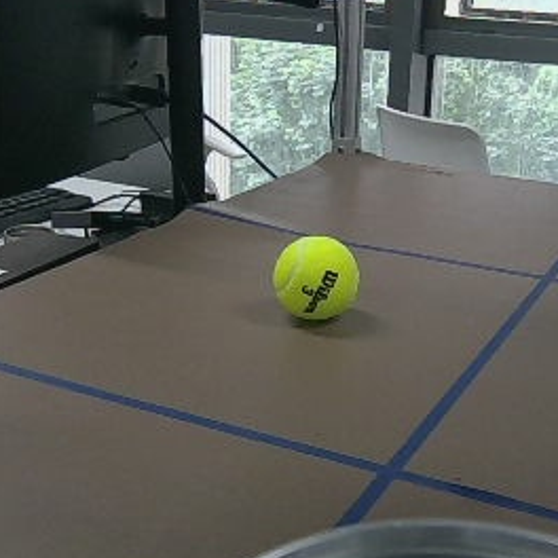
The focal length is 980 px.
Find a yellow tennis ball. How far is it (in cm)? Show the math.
Location: (313, 267)
Edges: (273, 279), (358, 279)
Size in the image = 358 - 273 = 85 px
True size ≈ 6.7 cm
Depth = focal length * true size / size in the image = 980 * 6.7 / 85 = 77.2 cm
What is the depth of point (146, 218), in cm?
120.3
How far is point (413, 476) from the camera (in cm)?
56.9
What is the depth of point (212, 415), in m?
0.628
